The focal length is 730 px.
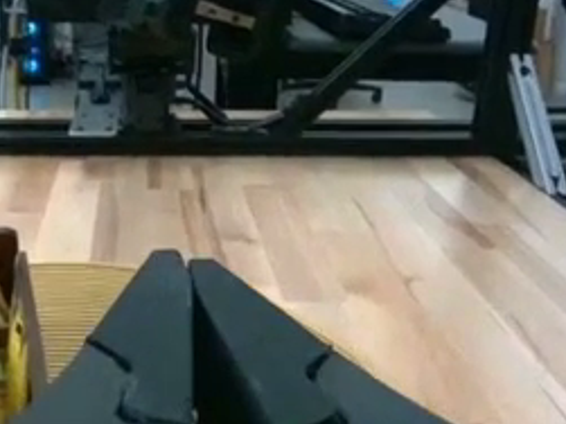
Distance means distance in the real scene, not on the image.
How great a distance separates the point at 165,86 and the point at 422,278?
28.6 cm

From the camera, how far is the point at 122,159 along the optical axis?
55.8 centimetres

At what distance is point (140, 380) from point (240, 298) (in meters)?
0.025

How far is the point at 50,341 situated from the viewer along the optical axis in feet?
1.142

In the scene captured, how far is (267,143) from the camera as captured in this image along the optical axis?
0.596 m

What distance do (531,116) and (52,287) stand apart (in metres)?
0.427

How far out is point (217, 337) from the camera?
0.269 feet

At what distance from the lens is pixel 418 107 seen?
692 millimetres

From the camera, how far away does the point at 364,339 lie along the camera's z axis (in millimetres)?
386

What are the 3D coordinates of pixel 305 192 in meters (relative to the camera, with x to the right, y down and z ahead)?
(0.013, -0.014, 0.537)

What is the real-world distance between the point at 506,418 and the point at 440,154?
1.033ft

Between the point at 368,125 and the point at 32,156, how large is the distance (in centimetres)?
28.0

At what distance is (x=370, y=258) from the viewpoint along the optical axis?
45.8 cm

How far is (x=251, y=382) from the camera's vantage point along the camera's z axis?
0.072 metres

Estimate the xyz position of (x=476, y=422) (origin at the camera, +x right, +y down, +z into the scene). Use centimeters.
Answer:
(8.1, 9.1, 35.0)

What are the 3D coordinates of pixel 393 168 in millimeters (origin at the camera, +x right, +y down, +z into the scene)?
(82, -35, 601)

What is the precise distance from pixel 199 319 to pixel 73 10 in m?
0.478

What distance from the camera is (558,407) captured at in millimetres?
367
